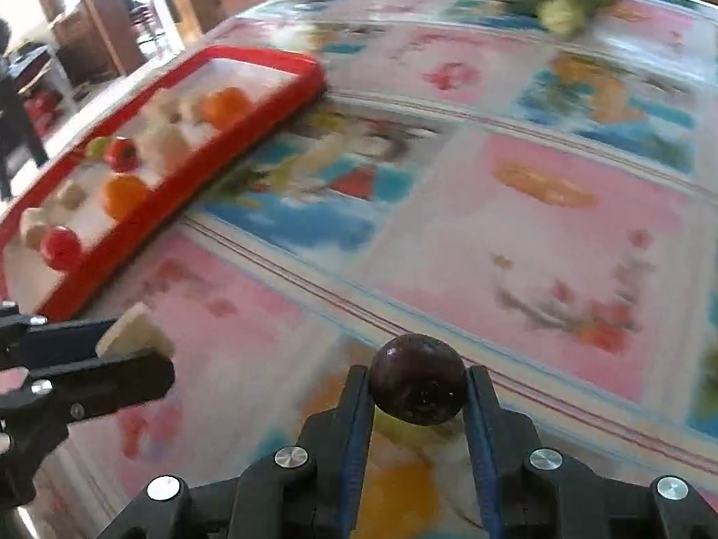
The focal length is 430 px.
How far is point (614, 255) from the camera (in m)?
0.180
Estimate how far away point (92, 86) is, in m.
2.918
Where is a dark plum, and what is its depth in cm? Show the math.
Location: (417, 387)
Opposite edges: (369, 379), (467, 379)
Size in pixels = 467 - 369 = 98 px
Physical size ≈ 2.6 cm
Depth = focal length · physical size / size in pixels = 430 · 2.6 / 98 = 11.4 cm
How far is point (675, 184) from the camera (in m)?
0.201
